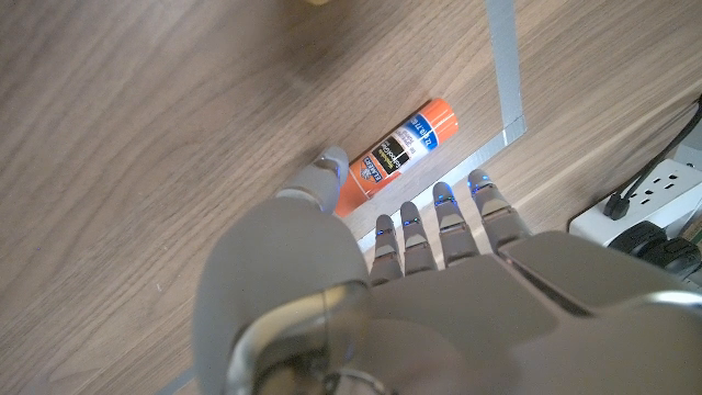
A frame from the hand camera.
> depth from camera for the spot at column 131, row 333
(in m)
Close to 0.223 meters.
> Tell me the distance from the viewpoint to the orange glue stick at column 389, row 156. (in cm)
That's 17.1 centimeters.
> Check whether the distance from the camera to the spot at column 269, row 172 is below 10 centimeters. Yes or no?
No.
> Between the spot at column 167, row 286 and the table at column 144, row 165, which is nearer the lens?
The table at column 144, row 165 sits closer.
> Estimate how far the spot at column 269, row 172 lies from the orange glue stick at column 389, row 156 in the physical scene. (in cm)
~8.7 centimeters
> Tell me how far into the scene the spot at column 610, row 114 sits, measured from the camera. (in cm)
Around 24.5 centimeters.
